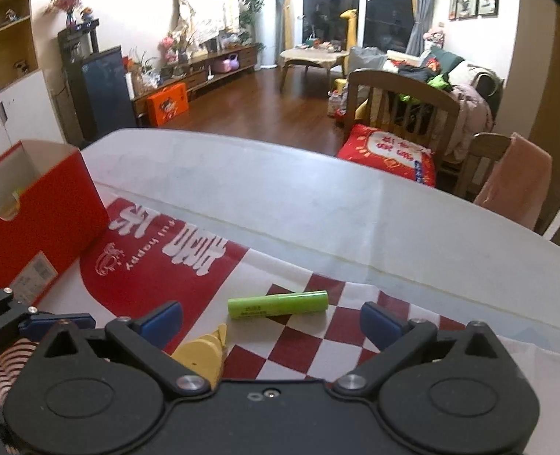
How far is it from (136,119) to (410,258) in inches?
100.63

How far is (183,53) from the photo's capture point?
2500mm

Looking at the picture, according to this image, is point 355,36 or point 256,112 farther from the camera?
point 355,36

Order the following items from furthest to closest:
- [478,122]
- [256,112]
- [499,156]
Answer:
[256,112]
[478,122]
[499,156]

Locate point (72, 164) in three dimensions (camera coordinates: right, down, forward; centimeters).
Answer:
(-21.3, -6.9, 21.8)

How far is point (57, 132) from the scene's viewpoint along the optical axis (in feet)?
4.624

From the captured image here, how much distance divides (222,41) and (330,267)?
3.881 m

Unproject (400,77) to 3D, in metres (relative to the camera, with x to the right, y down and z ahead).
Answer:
(0.453, -0.565, 0.846)

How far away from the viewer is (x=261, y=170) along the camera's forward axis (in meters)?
0.373

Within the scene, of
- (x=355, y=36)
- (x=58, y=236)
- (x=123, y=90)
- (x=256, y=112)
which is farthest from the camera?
(x=355, y=36)

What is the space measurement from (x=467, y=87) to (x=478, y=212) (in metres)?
1.476

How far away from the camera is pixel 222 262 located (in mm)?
254

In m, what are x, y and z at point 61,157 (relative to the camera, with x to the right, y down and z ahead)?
(-0.278, -0.094, 0.260)

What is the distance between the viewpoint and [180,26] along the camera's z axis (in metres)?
2.364

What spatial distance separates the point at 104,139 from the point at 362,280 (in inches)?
22.80

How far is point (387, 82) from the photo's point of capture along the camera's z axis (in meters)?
0.881

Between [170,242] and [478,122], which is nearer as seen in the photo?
[170,242]

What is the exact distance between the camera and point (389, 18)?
3.076m

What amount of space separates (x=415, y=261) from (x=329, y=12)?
475.0 cm

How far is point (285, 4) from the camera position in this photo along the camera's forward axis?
3.324m

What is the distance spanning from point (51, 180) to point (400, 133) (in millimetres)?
1566

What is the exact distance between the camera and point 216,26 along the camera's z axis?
2.809 m

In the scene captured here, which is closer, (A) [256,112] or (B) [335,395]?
(B) [335,395]
